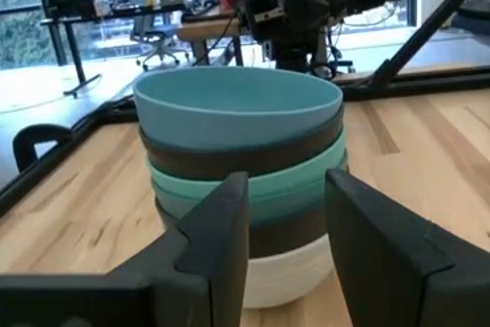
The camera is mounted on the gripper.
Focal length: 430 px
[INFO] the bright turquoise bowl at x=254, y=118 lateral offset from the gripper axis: left: 0.5 centimeters
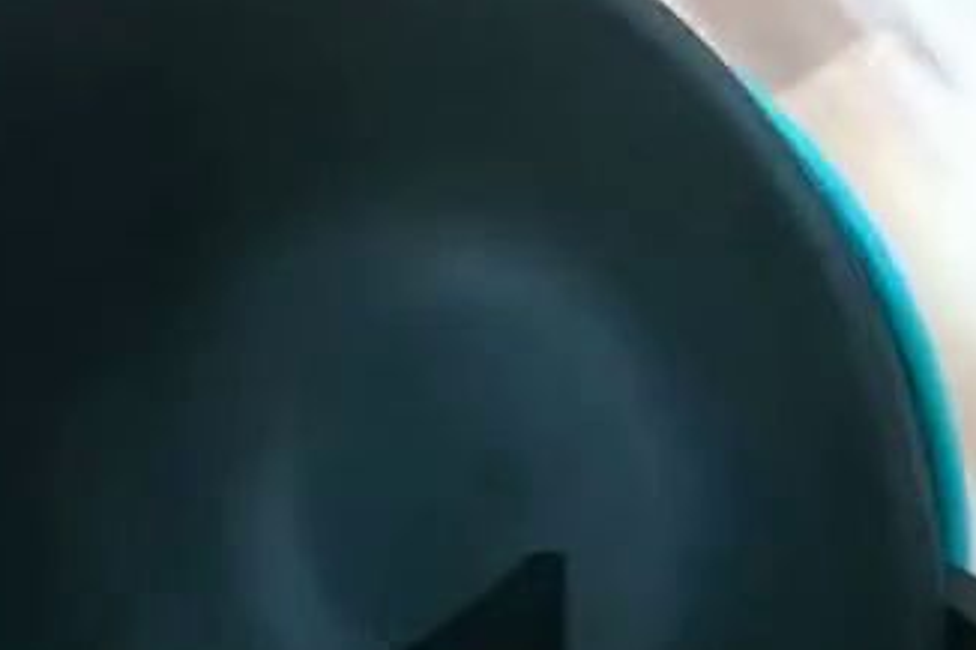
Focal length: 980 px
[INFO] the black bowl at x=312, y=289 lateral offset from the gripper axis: left: 5.8 centimeters
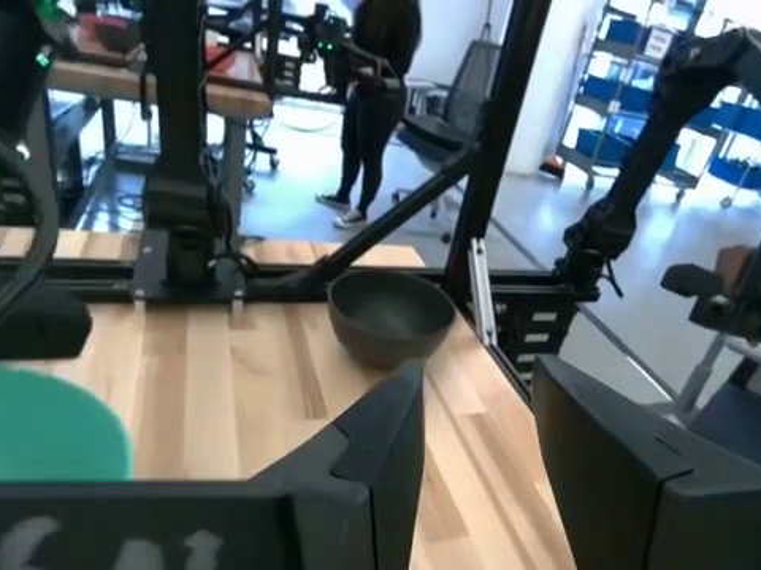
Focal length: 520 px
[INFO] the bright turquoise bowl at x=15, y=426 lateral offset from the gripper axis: left: 20.5 centimeters
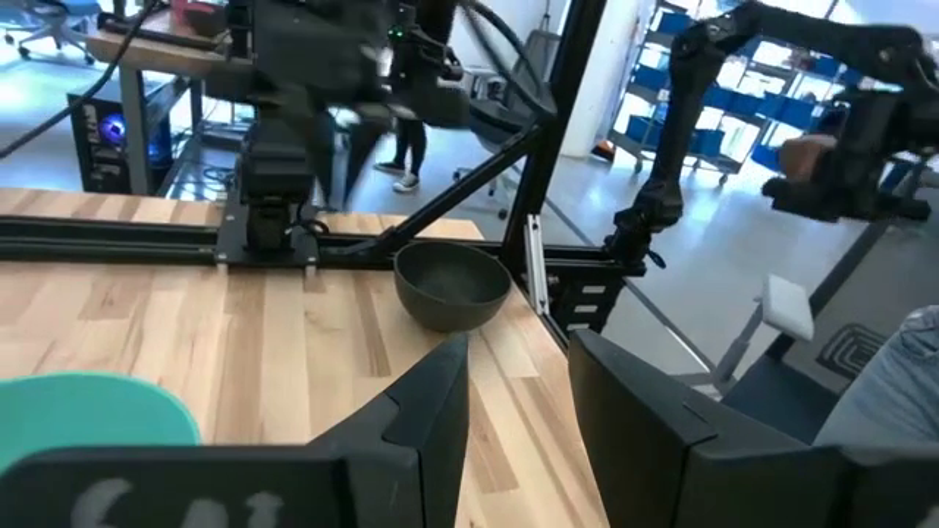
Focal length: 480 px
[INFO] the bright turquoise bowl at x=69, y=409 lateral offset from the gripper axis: left: 20.4 centimeters
